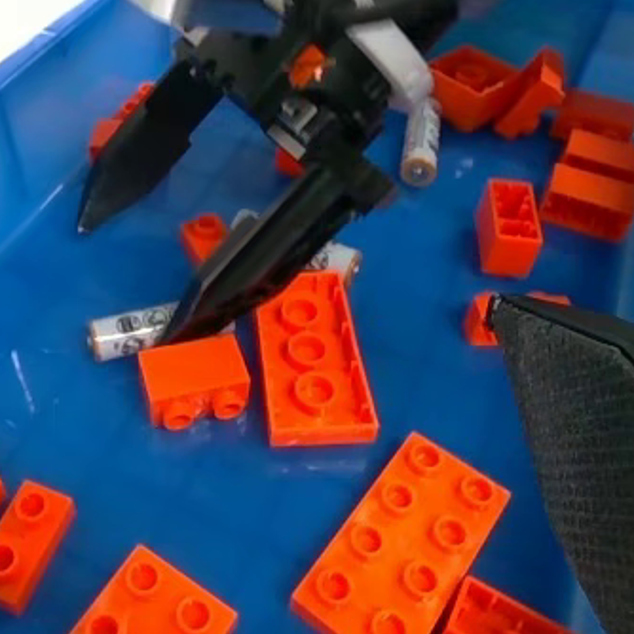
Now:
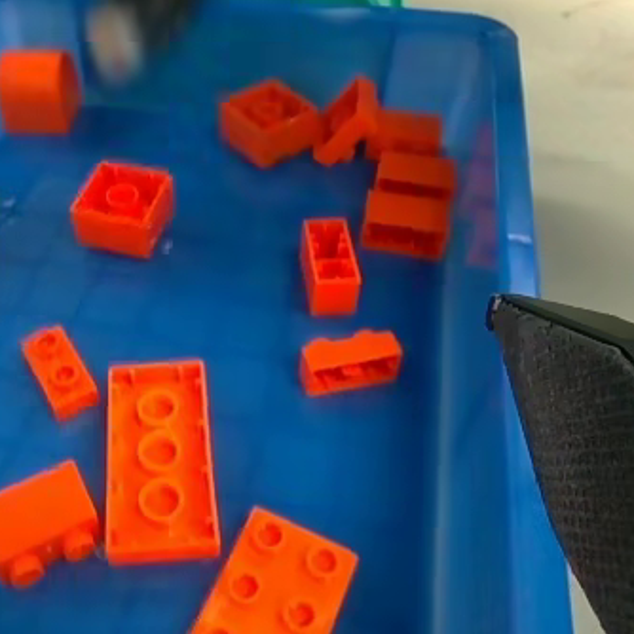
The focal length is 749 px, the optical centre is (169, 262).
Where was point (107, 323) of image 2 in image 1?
hidden
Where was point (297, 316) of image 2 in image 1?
[466, 273]
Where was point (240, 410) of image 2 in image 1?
[402, 345]
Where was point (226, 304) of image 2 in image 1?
[397, 248]
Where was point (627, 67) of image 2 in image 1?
out of view
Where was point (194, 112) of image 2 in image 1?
hidden
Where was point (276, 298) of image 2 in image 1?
[447, 251]
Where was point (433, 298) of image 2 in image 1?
[610, 277]
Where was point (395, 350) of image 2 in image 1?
hidden
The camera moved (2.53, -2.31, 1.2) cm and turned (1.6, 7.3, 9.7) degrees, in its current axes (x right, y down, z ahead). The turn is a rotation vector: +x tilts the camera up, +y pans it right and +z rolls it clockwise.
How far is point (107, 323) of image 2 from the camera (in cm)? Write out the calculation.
In image 1: hidden, so can't triangulate
Depth by eye ≈ 25.8 cm
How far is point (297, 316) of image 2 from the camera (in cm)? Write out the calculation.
In image 1: (466, 273)
Lens distortion: small
With the camera's turn undone = (466, 273) rotated by (-1.6, -7.3, -9.7) degrees = (360, 253)
Shift in x = 360 - 297 = 63 px
Pixels from centre = 360 - 169 = 191 px
Depth = (focal length · move right - pixels from centre · move ahead) / shift = (749 · 2.53 - 191 · 1.2) / 63 = (1894.97 - 229.2) / 63 = 1665.77 / 63 = 26.4 cm
